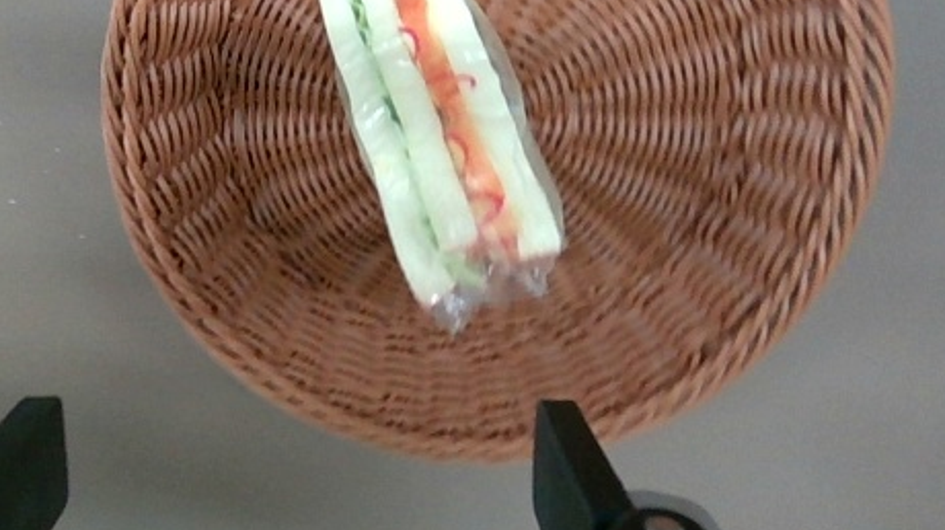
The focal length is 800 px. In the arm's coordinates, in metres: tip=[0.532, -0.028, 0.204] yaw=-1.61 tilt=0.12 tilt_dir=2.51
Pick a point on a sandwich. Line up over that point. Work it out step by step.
Sandwich: pixel (436, 116)
Where the gripper would land: (363, 163)
Offset right in the image ≈ 0.029 m
Offset up in the image ≈ 0.039 m
Image right, in the arm's axes = (cos(yaw), sin(yaw)) = (cos(-1.61), sin(-1.61)) = (-0.039, -0.999)
Image up, in the arm's axes = (-sin(yaw), cos(yaw)) = (0.999, -0.039)
Move = offset right × image right + offset up × image up = 0.029 × (-0.039, -0.999) + 0.039 × (0.999, -0.039) = (0.038, -0.030) m
Target = tip + move = (0.532, -0.028) + (0.038, -0.030) = (0.570, -0.058) m
Distance to move = √(0.038² + (-0.030)²) = 0.048 m
Lined up before the move (within 0.02 m)? 0.048 ≥ 0.02, so no
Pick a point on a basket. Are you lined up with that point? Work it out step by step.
Basket: pixel (707, 64)
Where the gripper would land: (363, 163)
Offset right in the image ≈ 0.143 m
Offset up in the image ≈ 0.043 m
Image right, in the arm's axes = (cos(yaw), sin(yaw)) = (cos(-1.61), sin(-1.61)) = (-0.039, -0.999)
Image up, in the arm's axes = (-sin(yaw), cos(yaw)) = (0.999, -0.039)
Move = offset right × image right + offset up × image up = 0.143 × (-0.039, -0.999) + 0.043 × (0.999, -0.039) = (0.037, -0.145) m
Target = tip + move = (0.532, -0.028) + (0.037, -0.145) = (0.569, -0.173) m
Distance to move = √(0.037² + (-0.145)²) = 0.150 m
Lined up (within 0.02 m)? 0.150 ≥ 0.02, so no
